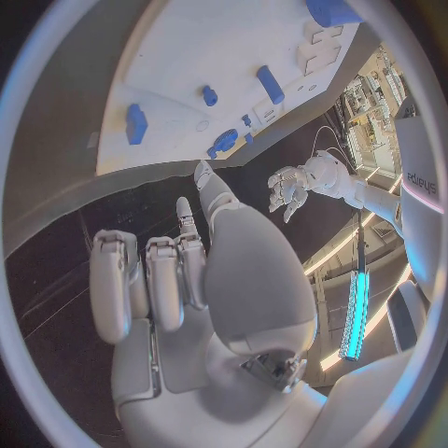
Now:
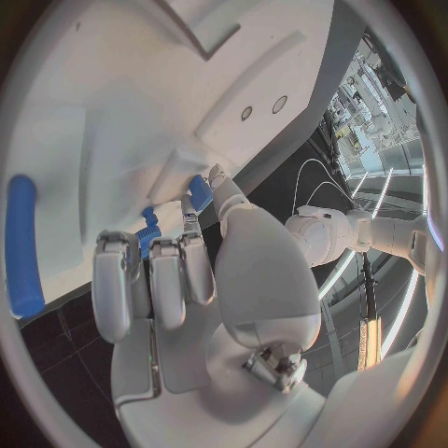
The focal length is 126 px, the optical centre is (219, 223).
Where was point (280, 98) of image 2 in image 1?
[313, 85]
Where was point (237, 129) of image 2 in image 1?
[294, 93]
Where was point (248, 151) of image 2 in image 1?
[291, 106]
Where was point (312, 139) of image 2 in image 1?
[327, 113]
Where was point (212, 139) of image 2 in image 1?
[286, 94]
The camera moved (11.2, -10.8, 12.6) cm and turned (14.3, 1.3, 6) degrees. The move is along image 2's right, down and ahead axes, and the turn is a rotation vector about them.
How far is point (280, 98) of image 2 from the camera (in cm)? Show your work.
Match in image 1: (313, 85)
Lens distortion: too large to triangulate
Depth ≈ 9.4 cm
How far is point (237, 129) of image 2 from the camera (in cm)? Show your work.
Match in image 1: (294, 93)
Lens distortion: too large to triangulate
Depth ≈ 10.4 cm
